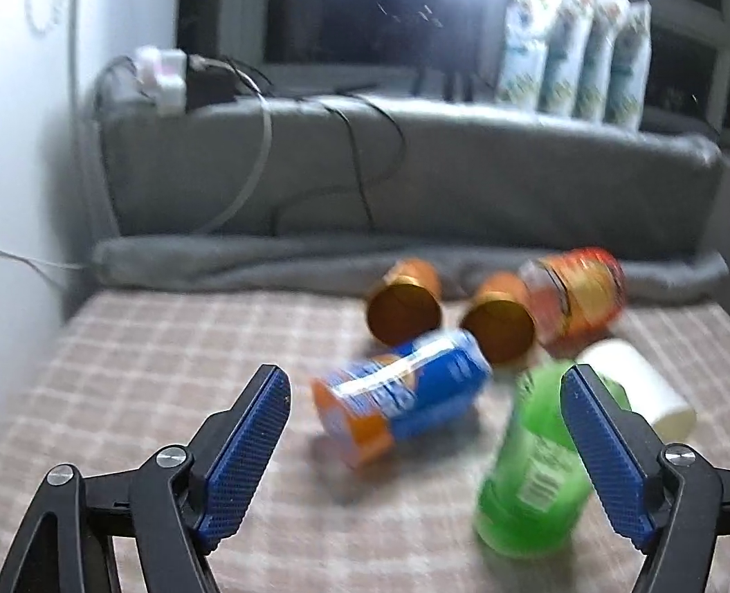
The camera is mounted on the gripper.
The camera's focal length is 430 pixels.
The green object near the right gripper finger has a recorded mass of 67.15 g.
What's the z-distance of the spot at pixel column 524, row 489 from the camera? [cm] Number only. 18.6
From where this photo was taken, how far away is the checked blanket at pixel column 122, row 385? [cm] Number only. 33.7
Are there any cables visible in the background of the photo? Yes, there are.
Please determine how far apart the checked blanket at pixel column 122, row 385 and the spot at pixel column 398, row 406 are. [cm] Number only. 25.1
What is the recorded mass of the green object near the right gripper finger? 67.15 g
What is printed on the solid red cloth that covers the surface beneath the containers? The cloth beneath the containers is not solid red; it has a pale checked pattern in brownish-pink and white.
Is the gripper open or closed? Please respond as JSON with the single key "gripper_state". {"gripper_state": "open"}
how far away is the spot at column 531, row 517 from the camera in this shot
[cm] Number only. 19.3
